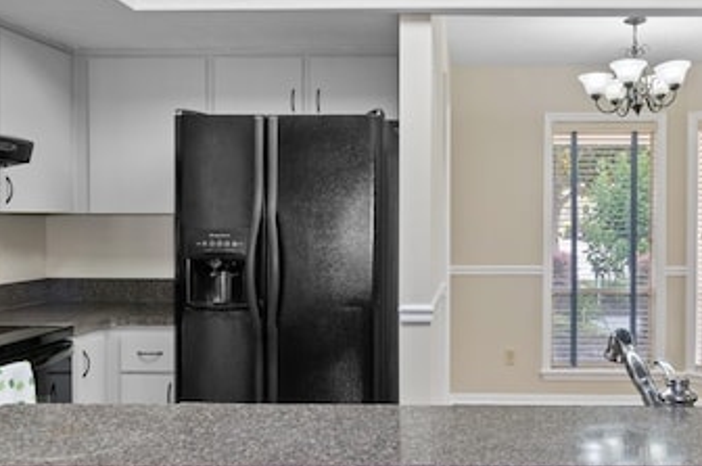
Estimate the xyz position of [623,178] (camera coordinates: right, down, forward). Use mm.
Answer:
(1799, -361, 5327)

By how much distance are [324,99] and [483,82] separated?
69.9 inches

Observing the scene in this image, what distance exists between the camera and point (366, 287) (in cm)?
316

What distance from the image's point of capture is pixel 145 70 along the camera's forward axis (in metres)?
4.12

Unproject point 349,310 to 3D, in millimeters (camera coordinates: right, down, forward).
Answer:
(2, 292, 3176)

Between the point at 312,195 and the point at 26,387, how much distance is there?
117 cm

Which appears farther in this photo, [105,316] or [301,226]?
[105,316]

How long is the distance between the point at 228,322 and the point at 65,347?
0.63 m

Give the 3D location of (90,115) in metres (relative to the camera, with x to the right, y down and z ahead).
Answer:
(-1.22, -0.56, 4.17)

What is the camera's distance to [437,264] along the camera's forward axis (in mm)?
3890

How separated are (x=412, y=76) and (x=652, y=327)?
2978 millimetres

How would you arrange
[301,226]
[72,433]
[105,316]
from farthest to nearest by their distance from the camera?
1. [105,316]
2. [301,226]
3. [72,433]

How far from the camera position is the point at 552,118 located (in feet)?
17.4

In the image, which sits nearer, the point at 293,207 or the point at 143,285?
the point at 293,207

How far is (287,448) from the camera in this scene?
1.01m

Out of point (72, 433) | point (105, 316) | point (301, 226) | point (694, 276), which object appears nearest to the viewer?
point (72, 433)

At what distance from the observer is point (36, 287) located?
436 cm

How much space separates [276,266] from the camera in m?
3.21

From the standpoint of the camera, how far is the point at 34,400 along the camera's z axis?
3.06 meters

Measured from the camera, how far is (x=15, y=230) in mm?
4205

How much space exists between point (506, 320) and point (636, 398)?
98cm

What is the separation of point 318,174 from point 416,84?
516mm

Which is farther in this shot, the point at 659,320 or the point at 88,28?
the point at 659,320
